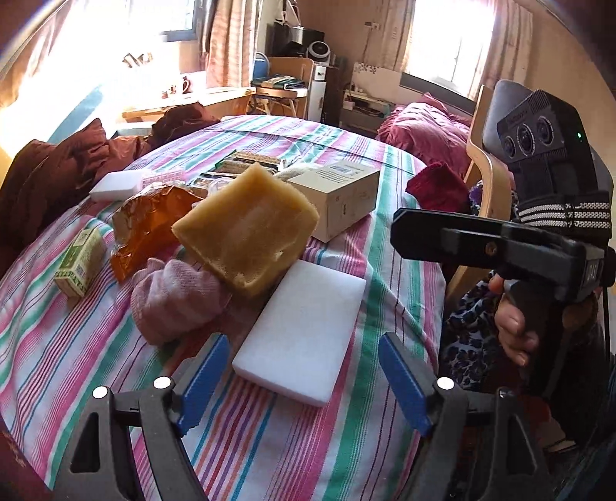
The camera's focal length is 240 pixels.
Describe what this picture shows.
A gripper with blue-padded jaws reaches over a table with a striped cloth, where a white block, a yellowish block, a small carton, a pink cloth bundle and an orange wrapper lie, while a person at the right holds a black device in a sunlit room with a bed behind.
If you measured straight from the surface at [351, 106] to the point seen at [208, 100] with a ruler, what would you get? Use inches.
roughly 76 inches
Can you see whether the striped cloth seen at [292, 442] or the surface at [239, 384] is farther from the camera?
the surface at [239, 384]
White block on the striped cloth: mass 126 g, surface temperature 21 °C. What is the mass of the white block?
126 g
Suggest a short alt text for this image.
Gripper jaws over a cluttered table with a striped cloth in a sunny room.
